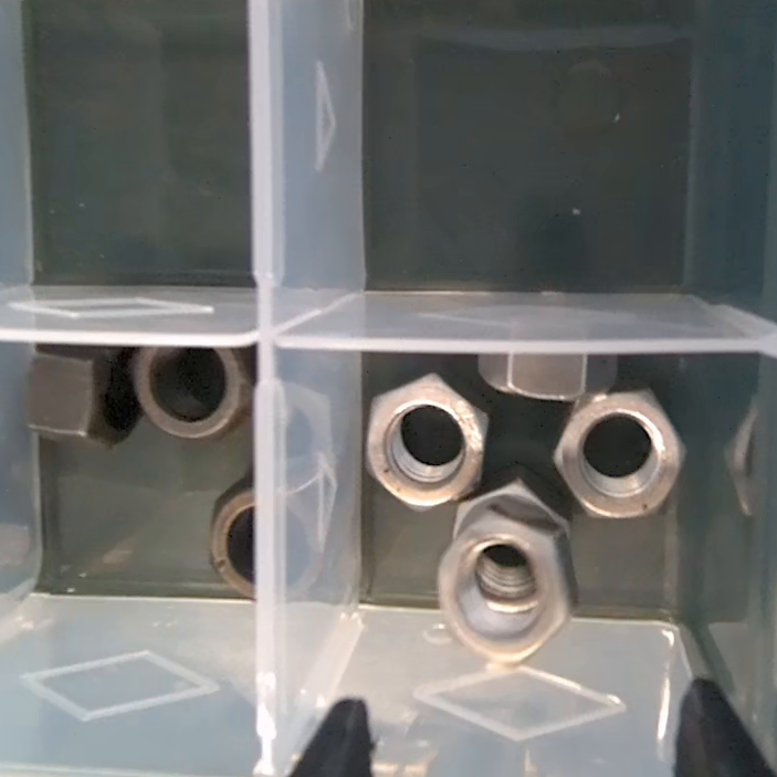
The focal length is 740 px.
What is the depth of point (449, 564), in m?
0.143
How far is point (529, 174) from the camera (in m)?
0.154
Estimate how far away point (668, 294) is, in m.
0.154
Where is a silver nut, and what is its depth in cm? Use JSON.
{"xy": [504, 577], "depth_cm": 14.8}
